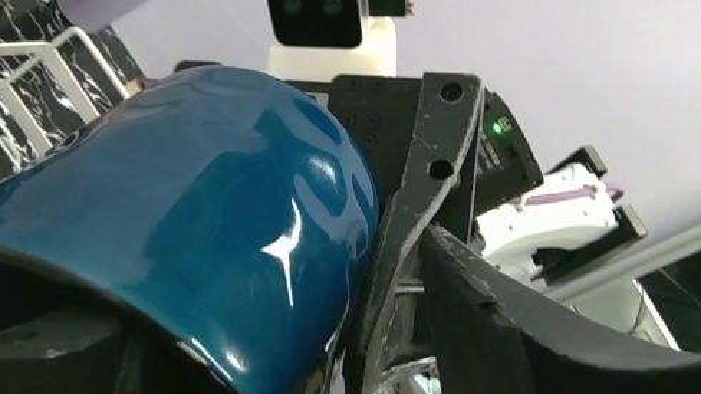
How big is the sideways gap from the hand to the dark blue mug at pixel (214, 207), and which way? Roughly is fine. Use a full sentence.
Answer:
The off-center distance of the dark blue mug at pixel (214, 207) from the gripper centerline is 20 millimetres to the left.
